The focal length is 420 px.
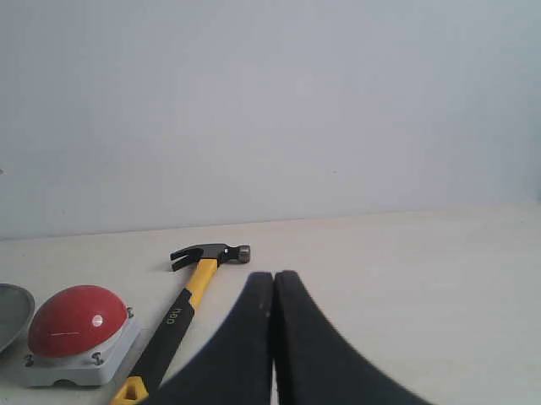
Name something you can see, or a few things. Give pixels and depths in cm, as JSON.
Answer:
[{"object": "hammer", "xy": [183, 312], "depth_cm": 46.0}]

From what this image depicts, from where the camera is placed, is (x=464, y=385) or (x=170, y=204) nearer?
(x=464, y=385)

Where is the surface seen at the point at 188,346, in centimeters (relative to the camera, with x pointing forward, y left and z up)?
(44.4, 8.6, -16.9)

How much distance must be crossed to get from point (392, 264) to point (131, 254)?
0.388m

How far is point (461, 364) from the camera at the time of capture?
389 millimetres

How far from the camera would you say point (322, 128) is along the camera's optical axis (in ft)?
2.138

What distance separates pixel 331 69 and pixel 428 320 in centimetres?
36.6

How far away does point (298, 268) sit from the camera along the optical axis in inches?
22.34

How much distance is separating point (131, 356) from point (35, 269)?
0.284m

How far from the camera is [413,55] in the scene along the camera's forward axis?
23.92 inches

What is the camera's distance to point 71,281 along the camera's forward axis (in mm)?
588

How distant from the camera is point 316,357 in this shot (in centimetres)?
7.4

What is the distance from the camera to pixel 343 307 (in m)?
0.481

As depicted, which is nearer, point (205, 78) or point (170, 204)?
point (205, 78)

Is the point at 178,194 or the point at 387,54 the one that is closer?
the point at 387,54

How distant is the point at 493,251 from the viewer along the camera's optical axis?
0.568 m

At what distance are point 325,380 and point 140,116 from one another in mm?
636

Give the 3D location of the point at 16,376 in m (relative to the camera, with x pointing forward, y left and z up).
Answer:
(0.421, 0.254, -0.191)
